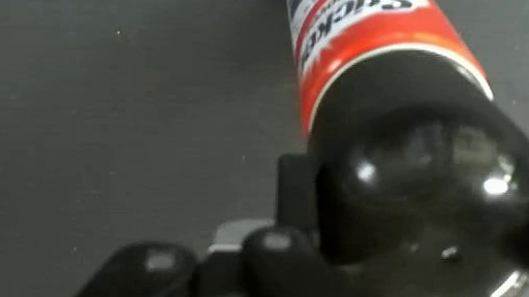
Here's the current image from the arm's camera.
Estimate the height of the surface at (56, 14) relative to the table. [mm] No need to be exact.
About 0 mm.

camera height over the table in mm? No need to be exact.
About 325 mm.

